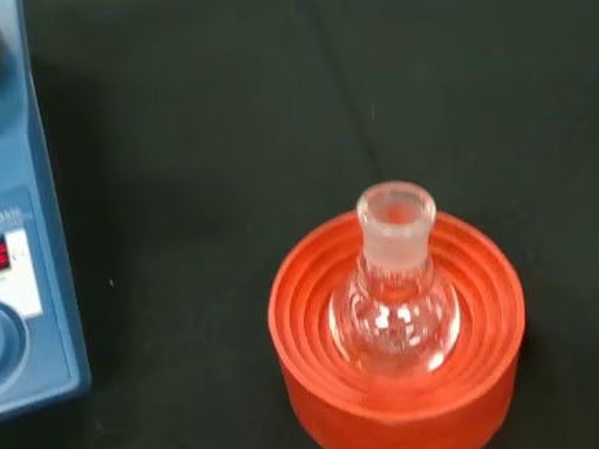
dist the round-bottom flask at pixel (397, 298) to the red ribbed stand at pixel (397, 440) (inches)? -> My estimate is 1.9 inches.
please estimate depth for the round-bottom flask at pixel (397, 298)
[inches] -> That's 12.0 inches.
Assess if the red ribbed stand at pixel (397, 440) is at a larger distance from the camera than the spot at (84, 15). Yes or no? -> No
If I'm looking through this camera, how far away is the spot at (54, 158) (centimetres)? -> Depth: 45.8 centimetres.
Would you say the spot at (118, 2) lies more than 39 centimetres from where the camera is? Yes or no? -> Yes
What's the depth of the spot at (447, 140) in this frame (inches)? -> I'd say 17.0 inches.
